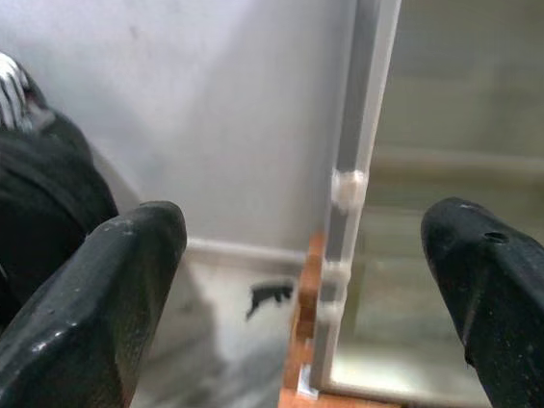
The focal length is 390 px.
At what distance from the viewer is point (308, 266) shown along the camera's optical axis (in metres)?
0.89

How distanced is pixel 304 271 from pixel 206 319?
324mm

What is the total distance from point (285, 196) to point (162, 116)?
1.151 feet

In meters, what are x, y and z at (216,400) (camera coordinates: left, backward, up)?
(0.124, -0.872, -0.437)

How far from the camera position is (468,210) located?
88mm

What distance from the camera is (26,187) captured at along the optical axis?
614mm

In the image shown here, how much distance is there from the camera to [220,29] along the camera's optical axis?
0.79 m

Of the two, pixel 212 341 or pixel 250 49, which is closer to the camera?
pixel 250 49

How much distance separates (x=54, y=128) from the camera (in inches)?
35.41

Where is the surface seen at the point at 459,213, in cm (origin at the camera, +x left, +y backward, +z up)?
(-4.3, -8.9, -0.2)

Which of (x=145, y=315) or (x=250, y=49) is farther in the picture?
(x=250, y=49)

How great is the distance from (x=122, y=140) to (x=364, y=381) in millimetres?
765

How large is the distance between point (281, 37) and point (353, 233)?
48.2cm

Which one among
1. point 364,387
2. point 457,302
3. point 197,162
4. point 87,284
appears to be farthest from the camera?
point 197,162

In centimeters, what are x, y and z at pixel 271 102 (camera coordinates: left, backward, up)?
(0.3, -85.7, 22.1)

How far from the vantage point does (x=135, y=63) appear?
0.86 meters

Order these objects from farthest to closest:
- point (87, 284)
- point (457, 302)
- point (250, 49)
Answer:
point (250, 49), point (457, 302), point (87, 284)

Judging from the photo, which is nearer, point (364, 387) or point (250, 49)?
point (364, 387)

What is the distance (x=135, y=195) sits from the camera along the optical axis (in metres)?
1.07

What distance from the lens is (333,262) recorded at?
49.5 cm

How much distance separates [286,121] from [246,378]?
0.59 metres

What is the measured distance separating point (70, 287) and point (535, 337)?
73 millimetres

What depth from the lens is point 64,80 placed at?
90.5 cm
